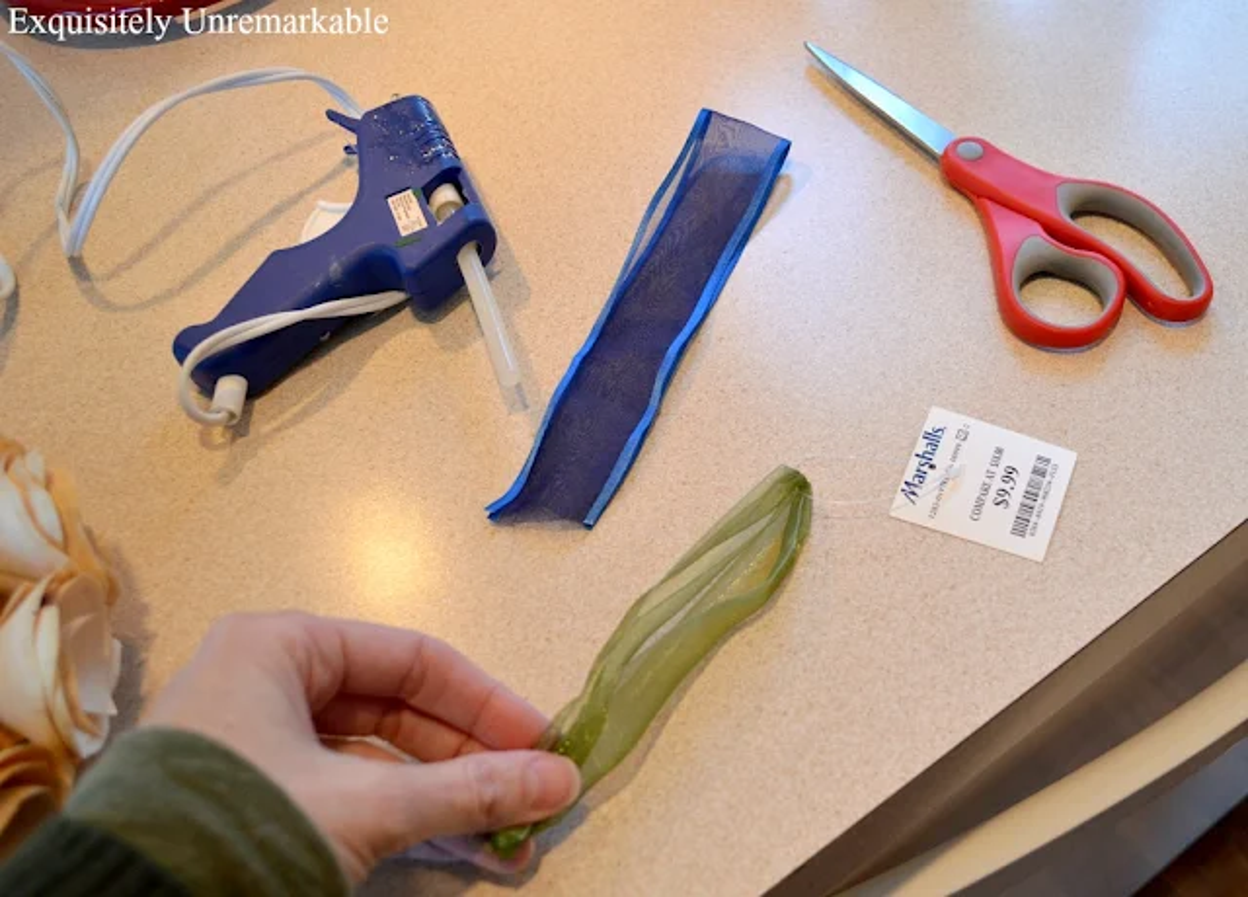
How far into the scene is the spot at pixel (332, 268), counting from the camera in centimetres? 60.9 centimeters
What's the range from the camera to the price tag in centimetres? 56.5 centimeters
Is the folded blue ribbon at pixel (646, 320) nearer to the point the photo was taken from than the green mesh ribbon at pixel (675, 632)? no
What is the distance between the folded blue ribbon at pixel (646, 320) and the green mesh ribbon at pixel (675, 632), measured point to point in centimetres? 14.4 centimeters
Length of the straight line joining the spot at pixel (1186, 242) and the scissors at pixel (1044, 225) in centimetres? 5.5 centimeters
Distance, the spot at pixel (634, 584) to the hot glue gun at pixel (357, 264) in centimetres? 17.6 centimeters
Give me the range from the camera to the scissors. I need it in centimetres. 61.5 centimeters
